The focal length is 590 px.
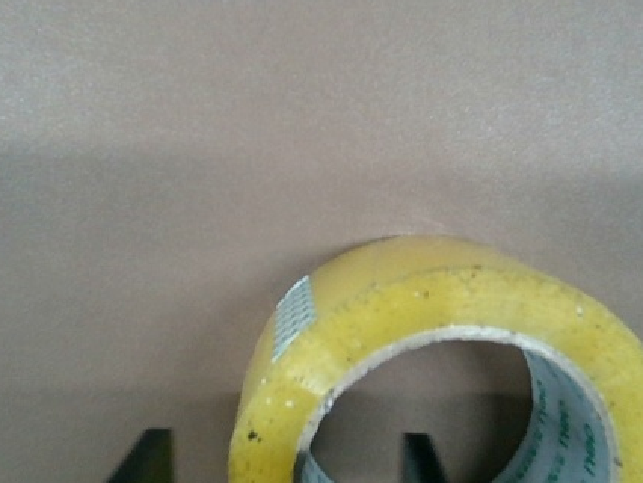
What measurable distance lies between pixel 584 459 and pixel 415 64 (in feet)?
0.383

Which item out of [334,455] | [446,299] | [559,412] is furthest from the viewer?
[334,455]

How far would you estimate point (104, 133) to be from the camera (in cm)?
16.7

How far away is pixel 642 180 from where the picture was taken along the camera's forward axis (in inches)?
6.95

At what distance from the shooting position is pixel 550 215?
0.580 ft

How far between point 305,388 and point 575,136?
0.111 meters

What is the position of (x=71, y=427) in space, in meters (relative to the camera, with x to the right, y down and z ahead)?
(-0.077, 0.058, 0.179)

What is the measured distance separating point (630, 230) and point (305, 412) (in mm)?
118

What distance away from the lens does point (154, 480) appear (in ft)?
0.477

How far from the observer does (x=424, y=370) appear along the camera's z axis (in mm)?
181

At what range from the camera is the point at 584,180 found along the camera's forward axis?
176mm

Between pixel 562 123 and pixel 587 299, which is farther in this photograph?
pixel 562 123

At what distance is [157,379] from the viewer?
0.584 feet

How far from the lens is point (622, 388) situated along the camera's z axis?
0.437 feet

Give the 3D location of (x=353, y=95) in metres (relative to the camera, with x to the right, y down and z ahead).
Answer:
(0.009, -0.042, 0.169)

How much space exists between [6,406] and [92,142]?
0.280ft

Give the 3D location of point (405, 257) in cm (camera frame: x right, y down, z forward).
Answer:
(2.1, 0.4, 14.8)

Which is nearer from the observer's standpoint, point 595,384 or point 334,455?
point 595,384

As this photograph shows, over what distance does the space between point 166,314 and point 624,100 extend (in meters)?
0.150

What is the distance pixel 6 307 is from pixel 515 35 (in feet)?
0.554

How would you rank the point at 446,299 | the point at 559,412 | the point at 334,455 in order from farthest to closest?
the point at 334,455, the point at 559,412, the point at 446,299

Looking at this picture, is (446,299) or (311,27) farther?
(311,27)

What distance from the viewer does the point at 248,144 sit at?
0.170 meters
